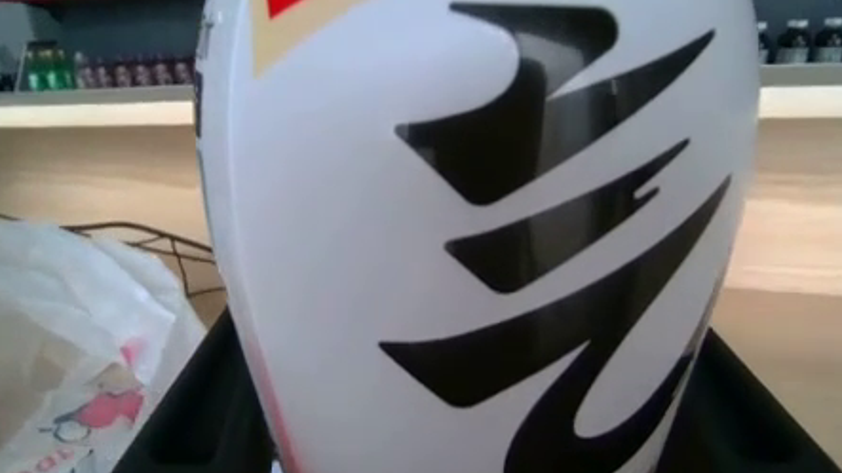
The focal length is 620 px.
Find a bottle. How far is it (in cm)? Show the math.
Location: (470, 430)
Edges: (227, 286), (719, 286)
Apparent span = 719 - 227 = 492 px
Physical span: about 5.8 cm
Depth = focal length * physical span / apparent span = 620 * 5.8 / 492 = 7.3 cm
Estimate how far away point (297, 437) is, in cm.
7.8
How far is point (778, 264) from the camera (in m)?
0.506
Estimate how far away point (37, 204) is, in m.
0.739
